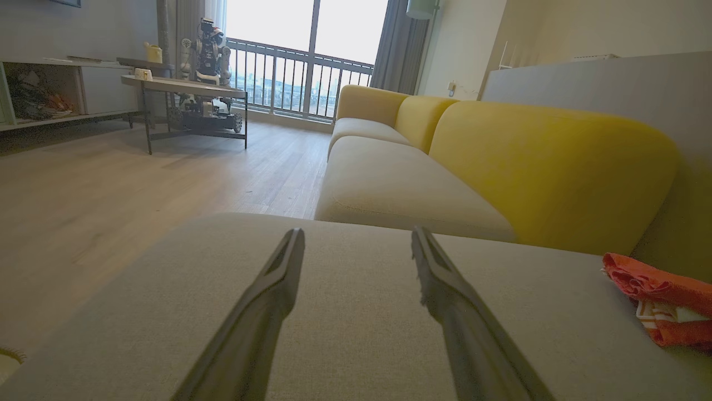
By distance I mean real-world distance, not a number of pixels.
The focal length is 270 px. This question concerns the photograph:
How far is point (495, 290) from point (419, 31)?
3.430 m

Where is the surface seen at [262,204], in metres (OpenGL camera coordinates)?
(-0.459, -0.067, -1.345)

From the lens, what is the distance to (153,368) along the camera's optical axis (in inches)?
8.63

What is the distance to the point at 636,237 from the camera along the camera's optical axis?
691 mm

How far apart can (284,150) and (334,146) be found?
106.3 cm

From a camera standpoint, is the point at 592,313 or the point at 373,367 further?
the point at 592,313

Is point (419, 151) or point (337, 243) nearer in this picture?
point (337, 243)

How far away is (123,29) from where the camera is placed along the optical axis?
2.206 m

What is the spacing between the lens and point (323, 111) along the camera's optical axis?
3.511 metres

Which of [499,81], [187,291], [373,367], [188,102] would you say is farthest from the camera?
[188,102]

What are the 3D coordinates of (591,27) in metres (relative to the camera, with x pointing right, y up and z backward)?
(1.107, 0.770, -1.204)

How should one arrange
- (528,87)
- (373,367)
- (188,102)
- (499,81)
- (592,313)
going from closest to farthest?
(373,367) < (592,313) < (528,87) < (499,81) < (188,102)

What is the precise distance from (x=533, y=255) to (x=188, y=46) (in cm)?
281.7

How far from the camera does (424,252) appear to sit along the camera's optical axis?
0.088 m

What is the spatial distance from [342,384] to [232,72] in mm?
3761

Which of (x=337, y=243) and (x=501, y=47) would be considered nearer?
(x=337, y=243)

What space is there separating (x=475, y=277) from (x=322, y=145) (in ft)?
7.993

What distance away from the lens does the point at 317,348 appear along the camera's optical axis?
0.838ft

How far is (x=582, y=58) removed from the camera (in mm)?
1234

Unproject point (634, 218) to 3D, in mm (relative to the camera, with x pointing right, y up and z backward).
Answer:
(730, -71, -670)

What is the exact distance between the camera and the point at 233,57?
10.545 ft

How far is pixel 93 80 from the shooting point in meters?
1.733

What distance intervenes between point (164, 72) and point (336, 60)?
6.026 feet
